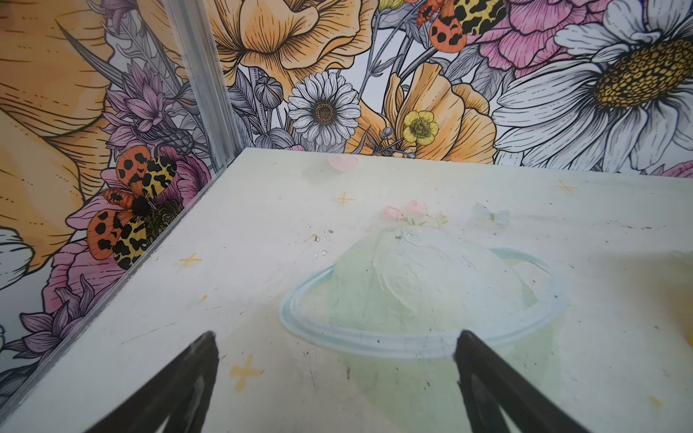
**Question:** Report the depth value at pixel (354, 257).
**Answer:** 26.4 centimeters.

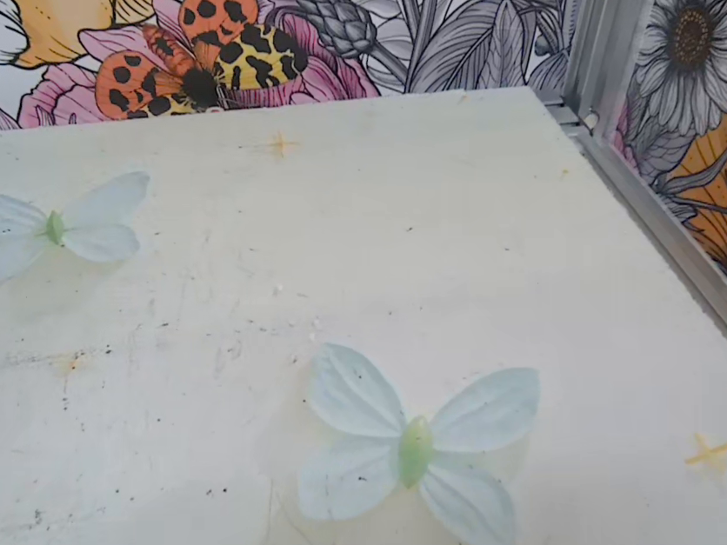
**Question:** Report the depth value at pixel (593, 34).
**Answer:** 45.2 centimeters.

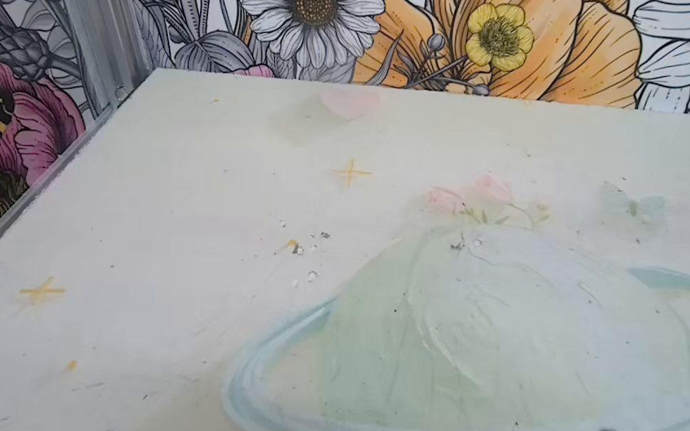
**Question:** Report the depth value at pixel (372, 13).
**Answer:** 41.0 centimeters.

